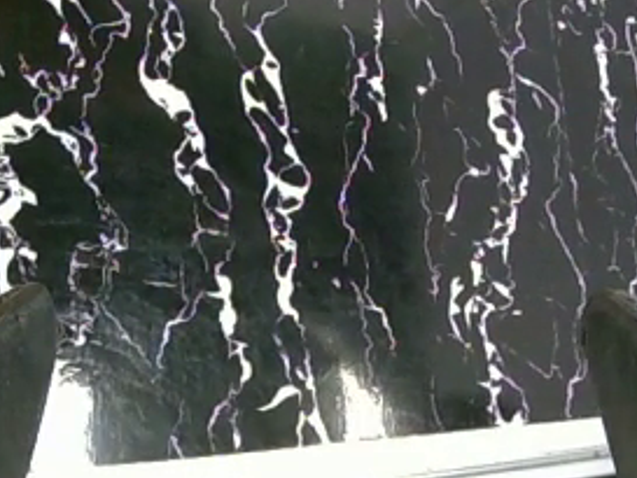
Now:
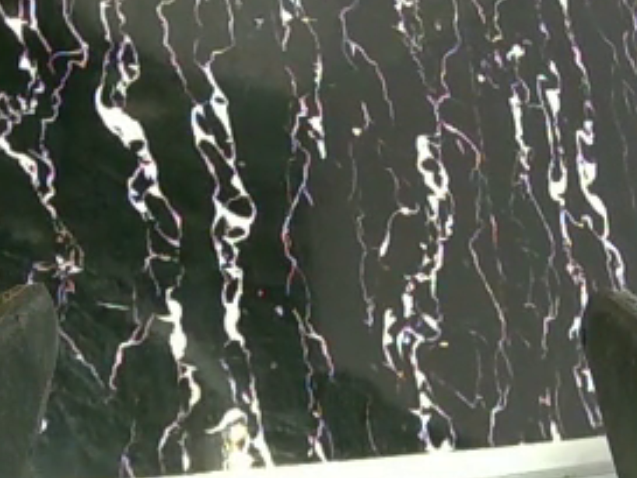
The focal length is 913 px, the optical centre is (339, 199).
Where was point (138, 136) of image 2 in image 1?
[185, 107]
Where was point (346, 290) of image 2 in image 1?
[409, 259]
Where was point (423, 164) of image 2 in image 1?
[495, 121]
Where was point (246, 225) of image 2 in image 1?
[300, 194]
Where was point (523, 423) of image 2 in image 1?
hidden
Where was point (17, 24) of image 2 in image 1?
out of view
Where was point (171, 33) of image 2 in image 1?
out of view
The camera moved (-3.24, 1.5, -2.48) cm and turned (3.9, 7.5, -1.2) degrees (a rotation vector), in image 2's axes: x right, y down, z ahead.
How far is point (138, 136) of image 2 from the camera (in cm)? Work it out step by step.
Same point in image 1: (185, 107)
Lens distortion: small
Corrected for the turn = (185, 107) rotated by (-3.9, -7.5, 1.2) degrees = (61, 163)
Disparity in x = 61 − 138 = -77 px
Pixels from centre = 61 − 339 = -278 px
Depth = (focal length × move right − pixels from centre × move ahead) ÷ disparity = (913 × (-3.24) − (-278) × (-2.48)) ÷ (-77) = (-2958.12 − 689.44) ÷ (-77) = -3647.56 ÷ (-77) = 47.4 cm
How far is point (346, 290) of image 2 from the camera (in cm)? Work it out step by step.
Same point in image 1: (409, 259)
Lens distortion: small
Corrected for the turn = (409, 259) rotated by (-3.9, -7.5, 1.2) degrees = (287, 322)
Disparity in x = 287 − 346 = -59 px
Pixels from centre = 287 − 339 = -52 px
Depth = (focal length × move right − pixels from centre × move ahead) ÷ disparity = (913 × (-3.24) − (-52) × (-2.48)) ÷ (-59) = (-2958.12 − 128.96) ÷ (-59) = -3087.08 ÷ (-59) = 52.3 cm
